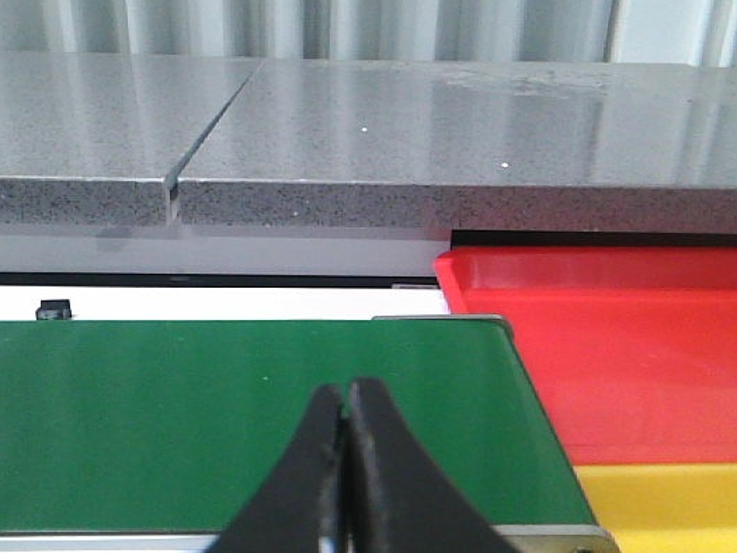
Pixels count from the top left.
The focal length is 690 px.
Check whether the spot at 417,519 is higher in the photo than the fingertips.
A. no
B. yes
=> A. no
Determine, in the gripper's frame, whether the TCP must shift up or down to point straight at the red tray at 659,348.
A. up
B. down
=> B. down
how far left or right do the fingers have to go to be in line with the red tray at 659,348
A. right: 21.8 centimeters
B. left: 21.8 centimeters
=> A. right: 21.8 centimeters
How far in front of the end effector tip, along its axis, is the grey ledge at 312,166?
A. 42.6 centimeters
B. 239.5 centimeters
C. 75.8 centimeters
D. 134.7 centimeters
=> A. 42.6 centimeters
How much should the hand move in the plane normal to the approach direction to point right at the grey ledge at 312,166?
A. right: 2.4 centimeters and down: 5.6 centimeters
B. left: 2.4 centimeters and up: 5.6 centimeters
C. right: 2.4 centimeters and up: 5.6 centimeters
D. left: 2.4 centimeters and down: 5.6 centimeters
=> D. left: 2.4 centimeters and down: 5.6 centimeters
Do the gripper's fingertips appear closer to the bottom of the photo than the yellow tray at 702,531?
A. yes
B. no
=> B. no
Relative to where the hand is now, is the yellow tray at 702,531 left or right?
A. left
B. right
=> B. right
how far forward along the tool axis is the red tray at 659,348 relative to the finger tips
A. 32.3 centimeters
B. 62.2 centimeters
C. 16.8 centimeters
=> A. 32.3 centimeters
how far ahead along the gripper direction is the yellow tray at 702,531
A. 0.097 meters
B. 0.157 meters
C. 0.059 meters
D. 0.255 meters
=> B. 0.157 meters
